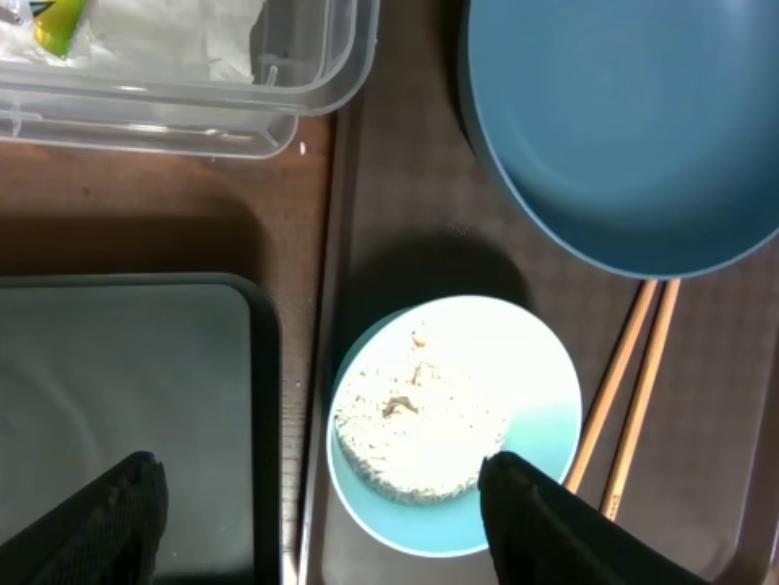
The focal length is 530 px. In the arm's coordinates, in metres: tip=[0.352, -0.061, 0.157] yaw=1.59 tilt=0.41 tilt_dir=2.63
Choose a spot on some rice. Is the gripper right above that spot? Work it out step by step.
Rice: at (419, 420)
Going straight down, the gripper lands at: (246, 328)
Error right in the image: about 0.085 m
Error up in the image: about -0.047 m
Image right, in the arm's axes = (cos(yaw), sin(yaw)) = (cos(1.59), sin(1.59)) = (-0.019, 1.000)
Image up, in the arm's axes = (-sin(yaw), cos(yaw)) = (-1.000, -0.019)
Move = error right * image right + error up * image up = 0.085 * (-0.019, 1.000) + (-0.047) * (-1.000, -0.019) = (0.045, 0.086) m
Goal = tip + move = (0.352, -0.061) + (0.045, 0.086) = (0.397, 0.025) m
Distance to move = sqrt(0.045^2 + 0.086^2) = 0.097 m
Lined up (within 0.02 m)? 0.097 >= 0.02, so no
